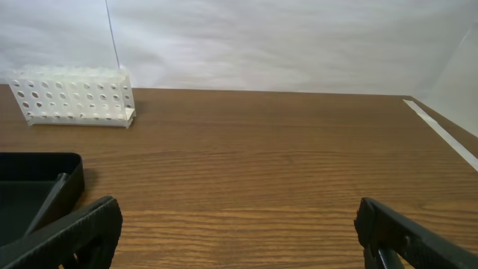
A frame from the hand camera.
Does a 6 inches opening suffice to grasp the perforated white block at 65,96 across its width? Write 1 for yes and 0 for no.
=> 1
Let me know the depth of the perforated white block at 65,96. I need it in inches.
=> 16.6
